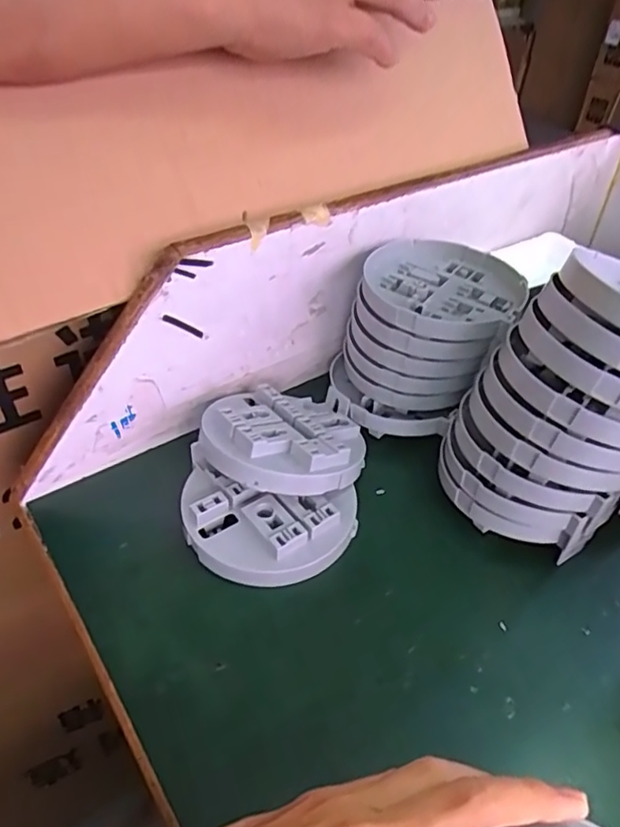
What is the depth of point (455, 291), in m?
0.385
